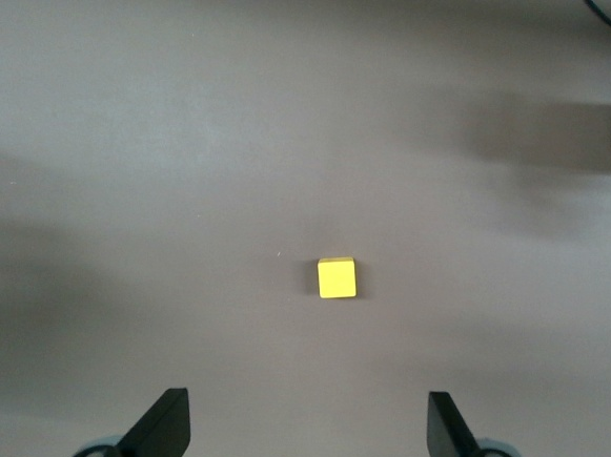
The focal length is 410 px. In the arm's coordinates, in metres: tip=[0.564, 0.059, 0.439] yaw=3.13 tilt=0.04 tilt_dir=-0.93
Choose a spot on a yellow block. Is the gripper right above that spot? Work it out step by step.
Yellow block: at (337, 278)
Where the gripper would land: (335, 272)
Gap right in the picture ≈ 0.002 m
Gap up in the picture ≈ -0.009 m
Picture right, in the arm's axes = (cos(yaw), sin(yaw)) = (cos(3.13), sin(3.13)) = (-1.000, 0.012)
Picture up, in the arm's axes = (-sin(yaw), cos(yaw)) = (-0.012, -1.000)
Move = gap right · picture right + gap up · picture up = 0.002 · (-1.000, 0.012) + (-0.009) · (-0.012, -1.000) = (-0.002, 0.009) m
Target = tip + move = (0.564, 0.059) + (-0.002, 0.009) = (0.562, 0.068) m
Length of the move = √((-0.002)² + 0.009²) = 0.009 m
Lined up (within 0.02 m)? 0.009 < 0.02, so yes
